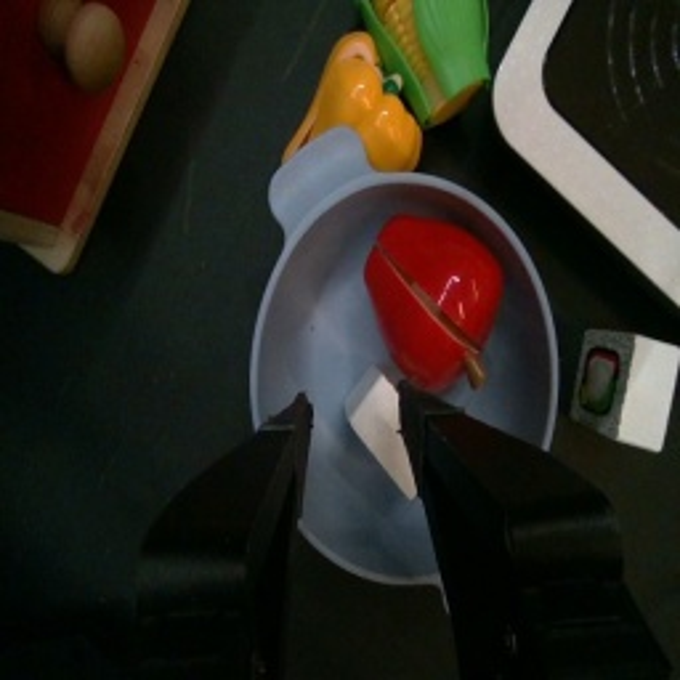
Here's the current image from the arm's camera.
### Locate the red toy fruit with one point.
[439, 298]

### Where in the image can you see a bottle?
bottle not visible

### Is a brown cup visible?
no

